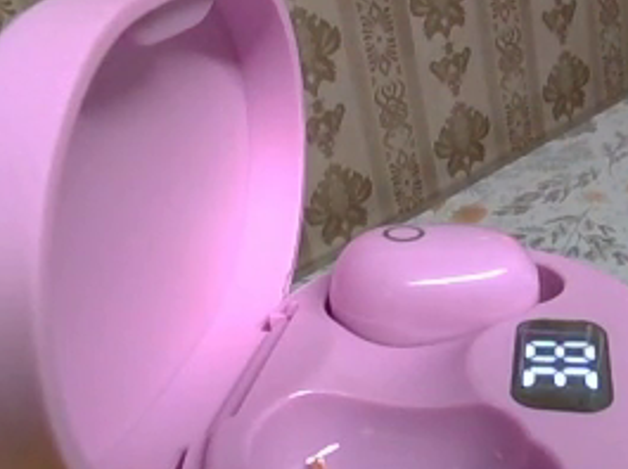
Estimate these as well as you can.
What's the camera depth reading for the lit display @ [560, 363]? Answer in a sentence.
Answer: The lit display @ [560, 363] sits 8 centimeters from the camera.
Give me the range from the camera to point [290, 427]. Answer in a sentence.
Answer: The camera is separated from point [290, 427] by 8 centimeters.
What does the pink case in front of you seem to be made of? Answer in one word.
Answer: Plastic
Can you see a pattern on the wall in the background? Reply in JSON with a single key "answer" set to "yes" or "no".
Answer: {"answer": "yes"}
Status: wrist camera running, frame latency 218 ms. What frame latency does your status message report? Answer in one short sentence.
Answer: The reported frame latency is 218 ms.
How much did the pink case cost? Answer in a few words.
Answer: Can't tell from the photo.
the depth at the lid @ [117, 214]? Answer in a sentence.
Answer: From the lens, the lid @ [117, 214] is about 8 centimeters away.
